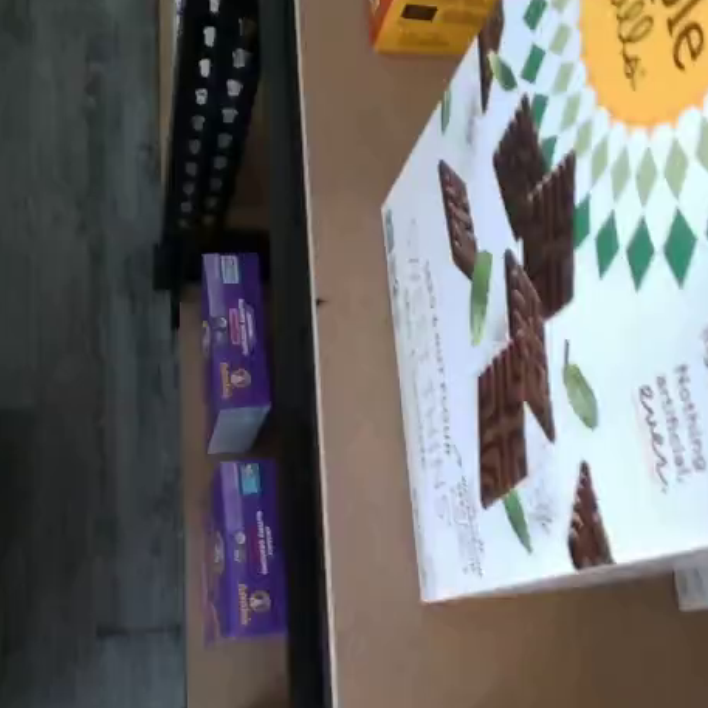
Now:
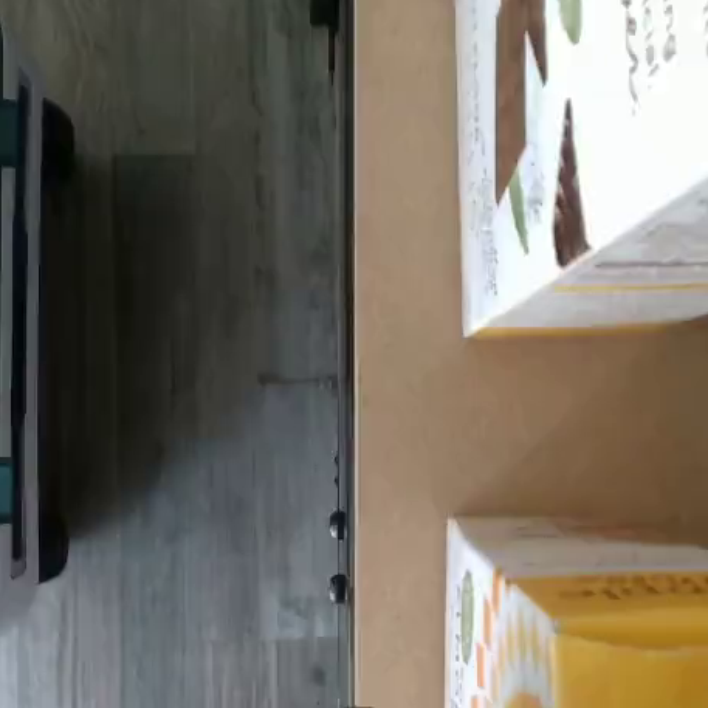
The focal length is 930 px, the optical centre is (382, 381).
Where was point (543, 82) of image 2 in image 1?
[549, 440]
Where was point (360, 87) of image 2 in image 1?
[325, 400]
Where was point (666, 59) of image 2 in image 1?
[697, 469]
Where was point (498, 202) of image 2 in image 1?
[484, 506]
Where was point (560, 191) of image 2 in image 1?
[576, 518]
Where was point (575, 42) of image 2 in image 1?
[592, 428]
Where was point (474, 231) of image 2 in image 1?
[445, 520]
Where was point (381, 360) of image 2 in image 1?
[357, 628]
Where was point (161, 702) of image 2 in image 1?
out of view
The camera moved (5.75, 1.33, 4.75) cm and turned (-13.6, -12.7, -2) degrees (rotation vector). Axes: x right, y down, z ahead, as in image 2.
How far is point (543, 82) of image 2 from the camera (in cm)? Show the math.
In image 1: (549, 440)
Lens distortion: small
Without the rotation = (549, 440) rotated by (13.6, 12.7, 2) degrees = (781, 223)
Shift in x = 781 - 543 = 238 px
Pixels from centre = 781 - 382 = 399 px
Depth = (focal length · move right - pixels from centre · move ahead) / shift = (930 · 5.75 - 399 · 4.75) / 238 = (5347.5 - 1895.25) / 238 = 3452.25 / 238 = 14.5 cm
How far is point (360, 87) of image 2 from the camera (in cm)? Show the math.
In image 1: (325, 400)
Lens distortion: small
Without the rotation = (325, 400) rotated by (13.6, 12.7, 2) degrees = (538, 176)
Shift in x = 538 - 360 = 178 px
Pixels from centre = 538 - 382 = 156 px
Depth = (focal length · move right - pixels from centre · move ahead) / shift = (930 · 5.75 - 156 · 4.75) / 178 = (5347.5 - 741) / 178 = 4606.5 / 178 = 25.9 cm
